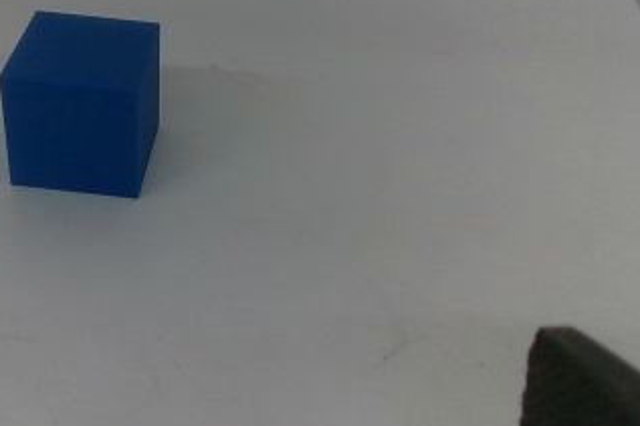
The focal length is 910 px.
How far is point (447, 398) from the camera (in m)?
0.298
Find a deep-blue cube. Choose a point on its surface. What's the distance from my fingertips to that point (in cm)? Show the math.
Where the fingertips would meet: at (257, 382), depth: about 11.9 cm
Deep-blue cube: at (81, 69), depth: about 34.5 cm
Forward = object depth - fingertip depth = 34.5 - 11.9 = 22.6 cm
Right of the fingertips: about -5.4 cm
Down from the fingertips: about -5.8 cm
Total distance = sqrt(forward^2 + right^2 + down^2) = sqrt(22.6^2 + (-5.4)^2 + (-5.8)^2) = 23.9 cm
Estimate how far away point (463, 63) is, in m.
0.469
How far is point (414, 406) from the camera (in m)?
0.295
